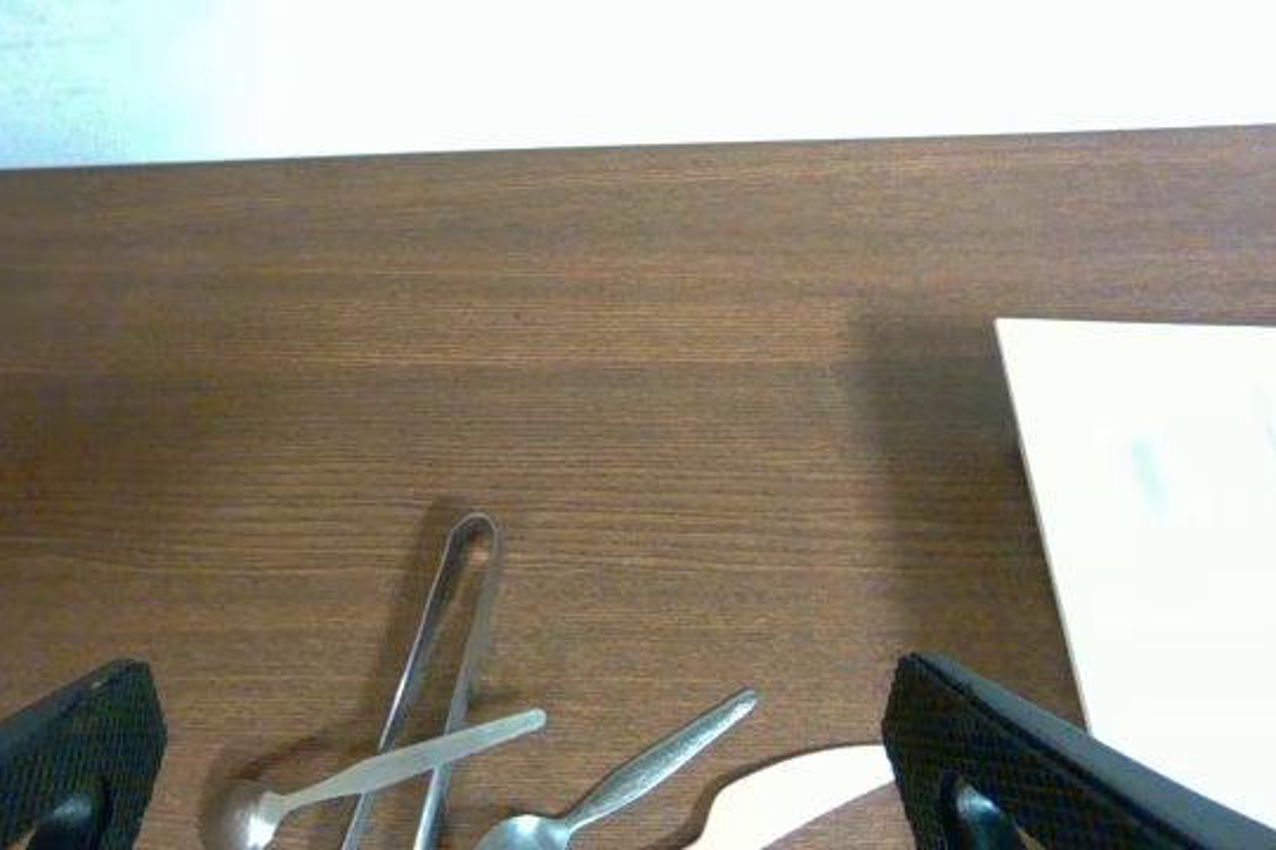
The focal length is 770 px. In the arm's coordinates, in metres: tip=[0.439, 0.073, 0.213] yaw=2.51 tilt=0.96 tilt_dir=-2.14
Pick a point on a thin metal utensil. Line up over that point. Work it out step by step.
Thin metal utensil: pixel (476, 522)
Spot straight below the gripper: (570, 796)
Gap right in the picture ≈ -0.041 m
Gap up in the picture ≈ 0.110 m
Picture right, in the arm's axes = (cos(yaw), sin(yaw)) = (cos(2.51), sin(2.51)) = (-0.807, 0.590)
Picture up, in the arm's axes = (-sin(yaw), cos(yaw)) = (-0.590, -0.807)
Move = gap right · picture right + gap up · picture up = -0.041 · (-0.807, 0.590) + 0.110 · (-0.590, -0.807) = (-0.032, -0.113) m
Goal = tip + move = (0.439, 0.073) + (-0.032, -0.113) = (0.407, -0.040) m
Length of the move = √((-0.032)² + (-0.113)²) = 0.117 m
Lined up before moving (within 0.02 m)? 0.117 ≥ 0.02, so no
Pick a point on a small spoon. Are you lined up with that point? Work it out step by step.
Small spoon: pixel (676, 744)
Spot straight below the gripper: (570, 796)
Gap right in the picture ≈ 0.041 m
Gap up in the picture ≈ 0.019 m
Picture right, in the arm's axes = (cos(yaw), sin(yaw)) = (cos(2.51), sin(2.51)) = (-0.807, 0.590)
Picture up, in the arm's axes = (-sin(yaw), cos(yaw)) = (-0.590, -0.807)
Move = gap right · picture right + gap up · picture up = 0.041 · (-0.807, 0.590) + 0.019 · (-0.590, -0.807) = (-0.044, 0.009) m
Goal = tip + move = (0.439, 0.073) + (-0.044, 0.009) = (0.395, 0.082) m
Length of the move = √((-0.044)² + 0.009²) = 0.045 m
Lined up (within 0.02 m)? 0.045 ≥ 0.02, so no
